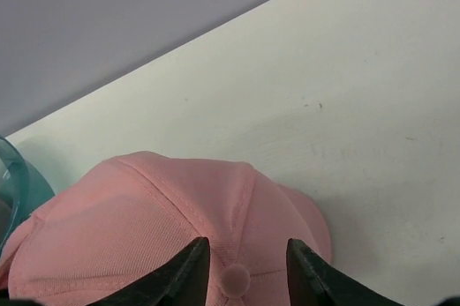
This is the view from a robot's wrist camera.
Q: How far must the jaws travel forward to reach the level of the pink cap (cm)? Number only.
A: 2.0
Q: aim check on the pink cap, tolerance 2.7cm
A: no
